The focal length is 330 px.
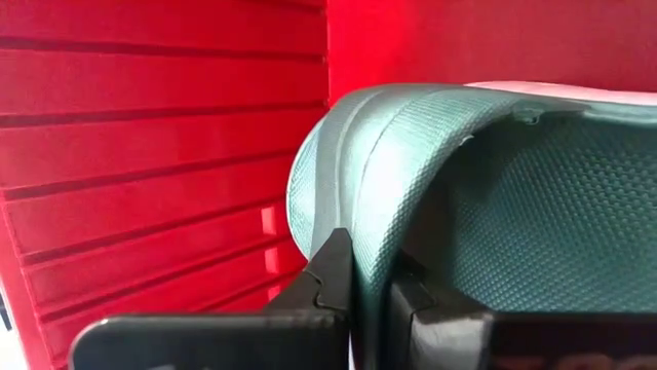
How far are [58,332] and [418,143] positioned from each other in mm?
175

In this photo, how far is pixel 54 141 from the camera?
13.5 cm

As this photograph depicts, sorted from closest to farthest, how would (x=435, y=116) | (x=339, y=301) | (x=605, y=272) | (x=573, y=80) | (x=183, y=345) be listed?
(x=183, y=345) < (x=339, y=301) < (x=435, y=116) < (x=605, y=272) < (x=573, y=80)

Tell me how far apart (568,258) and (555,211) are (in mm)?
17

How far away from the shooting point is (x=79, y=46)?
136 millimetres

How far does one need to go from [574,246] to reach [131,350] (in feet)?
0.415

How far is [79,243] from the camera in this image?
147 mm

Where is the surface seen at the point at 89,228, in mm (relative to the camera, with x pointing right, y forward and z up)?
(-109, 148, -18)

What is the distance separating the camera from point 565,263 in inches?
4.41

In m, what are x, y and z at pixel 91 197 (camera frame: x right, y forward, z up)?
(-0.107, 0.147, -0.004)

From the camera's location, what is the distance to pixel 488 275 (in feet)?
0.410

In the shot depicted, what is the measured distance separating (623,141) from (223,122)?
16.9 centimetres

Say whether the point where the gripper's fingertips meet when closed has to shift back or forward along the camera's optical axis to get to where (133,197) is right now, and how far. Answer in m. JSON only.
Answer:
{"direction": "forward", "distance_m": 0.049}

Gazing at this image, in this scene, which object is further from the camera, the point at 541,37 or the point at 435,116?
the point at 541,37

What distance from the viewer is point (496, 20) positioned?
159 millimetres

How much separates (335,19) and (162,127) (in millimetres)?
137

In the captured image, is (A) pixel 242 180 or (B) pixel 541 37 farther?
(A) pixel 242 180

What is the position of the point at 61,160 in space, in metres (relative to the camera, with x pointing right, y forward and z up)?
(-0.113, 0.138, 0.011)

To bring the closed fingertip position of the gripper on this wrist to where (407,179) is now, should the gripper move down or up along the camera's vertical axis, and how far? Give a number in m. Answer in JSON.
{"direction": "up", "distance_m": 0.021}

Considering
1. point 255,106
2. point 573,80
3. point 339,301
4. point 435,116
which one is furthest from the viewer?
point 255,106

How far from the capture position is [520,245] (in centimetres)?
11.9

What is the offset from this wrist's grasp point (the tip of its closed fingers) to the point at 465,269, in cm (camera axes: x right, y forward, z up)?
(4.2, 1.9, -1.3)

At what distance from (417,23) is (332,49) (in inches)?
2.65

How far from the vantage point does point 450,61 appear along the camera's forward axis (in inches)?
7.02

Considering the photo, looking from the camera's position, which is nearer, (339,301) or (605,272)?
(339,301)

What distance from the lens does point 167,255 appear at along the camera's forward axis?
17.4cm

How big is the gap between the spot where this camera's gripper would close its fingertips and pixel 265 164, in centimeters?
11.2
